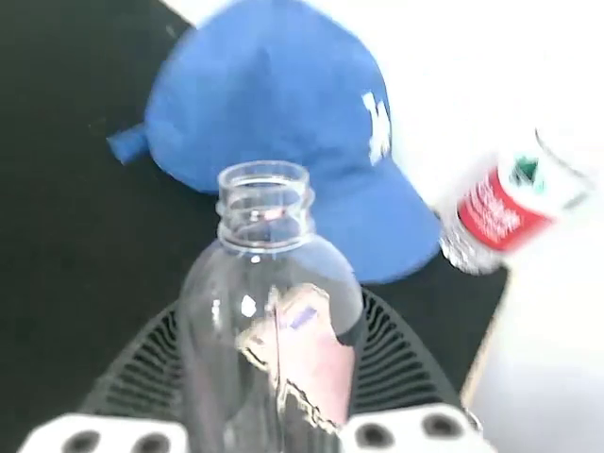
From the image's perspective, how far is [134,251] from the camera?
264 mm

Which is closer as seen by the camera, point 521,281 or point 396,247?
point 396,247

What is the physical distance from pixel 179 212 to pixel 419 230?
17.7 cm

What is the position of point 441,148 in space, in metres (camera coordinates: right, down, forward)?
(0.134, -0.067, 0.397)

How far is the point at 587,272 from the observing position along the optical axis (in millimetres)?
399

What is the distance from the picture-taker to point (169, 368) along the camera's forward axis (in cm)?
9.9

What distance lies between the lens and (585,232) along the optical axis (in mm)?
381

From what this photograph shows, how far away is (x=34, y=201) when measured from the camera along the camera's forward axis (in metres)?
0.261

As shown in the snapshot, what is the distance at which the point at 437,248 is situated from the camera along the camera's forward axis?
1.139 feet

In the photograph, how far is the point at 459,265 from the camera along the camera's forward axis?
34.5cm

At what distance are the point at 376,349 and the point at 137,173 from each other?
0.239m

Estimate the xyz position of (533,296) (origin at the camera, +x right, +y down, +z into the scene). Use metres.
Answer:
(0.243, 0.077, 0.441)

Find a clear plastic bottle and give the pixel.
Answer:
(264, 275)

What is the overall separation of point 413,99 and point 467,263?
0.152 meters

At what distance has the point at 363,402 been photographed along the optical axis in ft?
0.290

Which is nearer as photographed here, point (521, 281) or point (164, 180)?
point (164, 180)

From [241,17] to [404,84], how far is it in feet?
0.601

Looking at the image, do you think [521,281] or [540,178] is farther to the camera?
[521,281]
